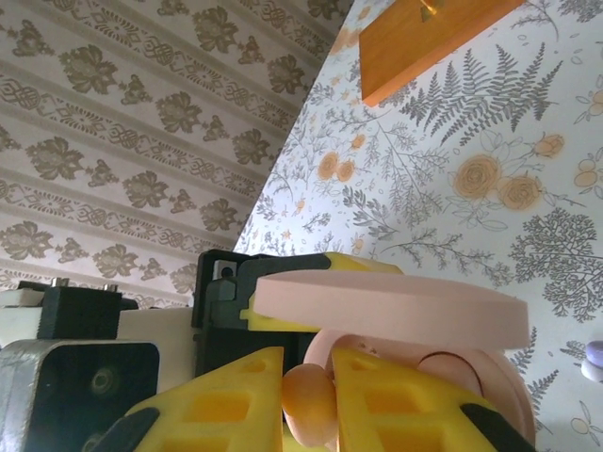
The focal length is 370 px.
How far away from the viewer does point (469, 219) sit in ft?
1.01

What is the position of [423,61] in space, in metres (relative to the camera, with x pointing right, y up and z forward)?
(0.127, 0.175, 0.390)

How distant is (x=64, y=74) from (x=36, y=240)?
10.20 inches

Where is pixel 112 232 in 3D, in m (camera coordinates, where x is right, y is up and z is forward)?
(-0.326, -0.011, 0.622)

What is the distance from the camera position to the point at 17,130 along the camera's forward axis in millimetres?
512

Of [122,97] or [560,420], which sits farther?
[122,97]

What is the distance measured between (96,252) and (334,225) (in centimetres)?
43.1

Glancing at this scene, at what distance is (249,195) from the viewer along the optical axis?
70.9 centimetres

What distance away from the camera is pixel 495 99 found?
0.32 metres

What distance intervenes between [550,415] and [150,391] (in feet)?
0.78

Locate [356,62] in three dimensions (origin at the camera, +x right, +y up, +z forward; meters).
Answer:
(0.073, 0.229, 0.514)

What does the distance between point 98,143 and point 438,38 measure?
1.633 ft

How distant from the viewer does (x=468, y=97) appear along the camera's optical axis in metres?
0.34

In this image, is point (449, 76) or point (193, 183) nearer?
point (449, 76)

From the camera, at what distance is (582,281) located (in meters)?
0.23

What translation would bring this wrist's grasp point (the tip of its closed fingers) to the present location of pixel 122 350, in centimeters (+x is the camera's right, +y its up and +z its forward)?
(-5.8, -0.3, 2.0)

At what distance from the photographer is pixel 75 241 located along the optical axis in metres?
0.60

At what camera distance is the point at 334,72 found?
1.815ft

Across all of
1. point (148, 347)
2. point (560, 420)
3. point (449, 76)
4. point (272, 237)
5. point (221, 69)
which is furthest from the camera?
point (221, 69)

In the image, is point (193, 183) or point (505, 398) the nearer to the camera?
point (505, 398)

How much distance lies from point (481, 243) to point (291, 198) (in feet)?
0.99

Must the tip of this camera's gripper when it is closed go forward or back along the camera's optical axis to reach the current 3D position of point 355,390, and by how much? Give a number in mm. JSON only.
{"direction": "back", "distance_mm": 25}

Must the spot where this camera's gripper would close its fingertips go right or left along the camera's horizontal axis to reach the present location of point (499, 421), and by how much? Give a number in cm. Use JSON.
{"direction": "right", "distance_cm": 3.0}

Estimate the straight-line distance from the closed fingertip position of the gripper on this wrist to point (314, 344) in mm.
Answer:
15

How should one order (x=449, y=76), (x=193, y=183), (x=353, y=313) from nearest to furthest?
(x=353, y=313) → (x=449, y=76) → (x=193, y=183)

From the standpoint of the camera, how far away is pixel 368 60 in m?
0.46

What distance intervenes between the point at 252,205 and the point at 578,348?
0.58 m
